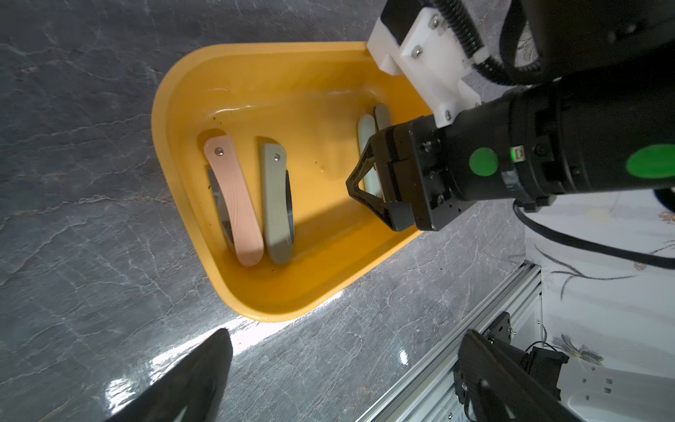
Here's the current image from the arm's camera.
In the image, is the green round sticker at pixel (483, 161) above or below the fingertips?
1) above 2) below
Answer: 1)
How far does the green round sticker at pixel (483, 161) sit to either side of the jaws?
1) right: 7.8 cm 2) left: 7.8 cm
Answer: 1)
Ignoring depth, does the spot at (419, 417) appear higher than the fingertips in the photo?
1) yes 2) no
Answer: 2)
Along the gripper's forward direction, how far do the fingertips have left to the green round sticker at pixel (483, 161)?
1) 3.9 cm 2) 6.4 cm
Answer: 2)
